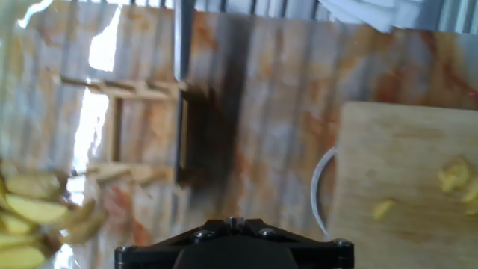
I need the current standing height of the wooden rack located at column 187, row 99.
about 7.4 centimeters
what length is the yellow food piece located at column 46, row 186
about 7.7 centimeters
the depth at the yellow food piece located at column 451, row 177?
about 41.9 centimeters
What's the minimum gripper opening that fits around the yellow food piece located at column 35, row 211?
about 3.0 centimeters
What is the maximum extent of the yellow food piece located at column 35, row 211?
about 7.0 centimeters
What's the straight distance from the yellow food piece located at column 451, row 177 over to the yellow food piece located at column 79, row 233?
about 49.1 centimeters
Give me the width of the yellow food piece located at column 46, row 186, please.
about 3.2 centimeters
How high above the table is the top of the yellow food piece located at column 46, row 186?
about 1.9 centimeters
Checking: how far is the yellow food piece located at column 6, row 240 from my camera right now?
about 46.1 centimeters
